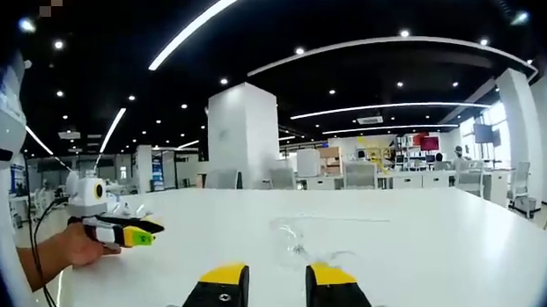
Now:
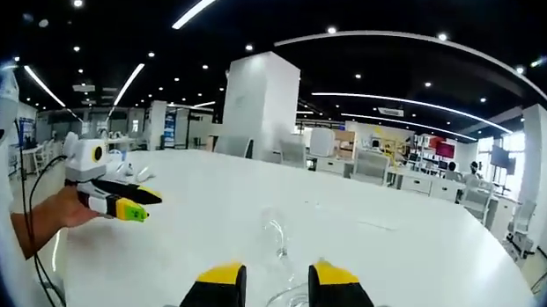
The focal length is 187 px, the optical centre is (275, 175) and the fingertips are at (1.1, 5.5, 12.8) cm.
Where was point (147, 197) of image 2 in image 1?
[150, 226]
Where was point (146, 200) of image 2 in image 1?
[150, 228]
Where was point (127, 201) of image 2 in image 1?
[133, 228]
